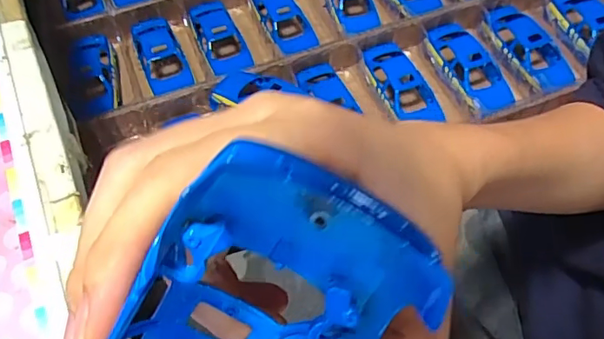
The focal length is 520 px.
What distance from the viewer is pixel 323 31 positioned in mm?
636

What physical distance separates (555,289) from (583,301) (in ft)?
0.064

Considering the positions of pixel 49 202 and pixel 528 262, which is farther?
pixel 528 262

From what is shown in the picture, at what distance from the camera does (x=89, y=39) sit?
0.594m

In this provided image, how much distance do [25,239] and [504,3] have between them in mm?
578

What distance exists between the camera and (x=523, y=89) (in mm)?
583

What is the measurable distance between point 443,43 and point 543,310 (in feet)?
1.051

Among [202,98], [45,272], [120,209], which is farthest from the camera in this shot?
[202,98]

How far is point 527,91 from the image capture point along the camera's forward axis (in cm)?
57.7

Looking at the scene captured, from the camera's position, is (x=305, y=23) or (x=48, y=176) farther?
(x=305, y=23)

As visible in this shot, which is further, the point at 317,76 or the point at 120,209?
the point at 317,76

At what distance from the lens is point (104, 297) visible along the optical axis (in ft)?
0.330

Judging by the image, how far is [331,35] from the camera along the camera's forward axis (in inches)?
24.59

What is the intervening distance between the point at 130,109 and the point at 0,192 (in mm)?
274

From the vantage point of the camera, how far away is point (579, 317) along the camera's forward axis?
0.373 meters

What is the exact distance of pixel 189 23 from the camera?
60.7cm

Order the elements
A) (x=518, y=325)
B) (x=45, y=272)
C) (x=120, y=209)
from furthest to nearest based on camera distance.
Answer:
(x=518, y=325), (x=45, y=272), (x=120, y=209)

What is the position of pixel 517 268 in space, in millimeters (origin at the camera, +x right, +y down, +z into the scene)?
(165, 75, 401)

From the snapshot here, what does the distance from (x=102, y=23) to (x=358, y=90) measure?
1.016 feet

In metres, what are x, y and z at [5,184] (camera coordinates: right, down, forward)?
(-0.151, 0.008, 0.261)

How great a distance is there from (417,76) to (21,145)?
0.393 metres

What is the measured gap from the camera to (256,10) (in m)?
0.634

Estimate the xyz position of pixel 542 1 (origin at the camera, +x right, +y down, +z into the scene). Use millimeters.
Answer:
(294, -205, 634)
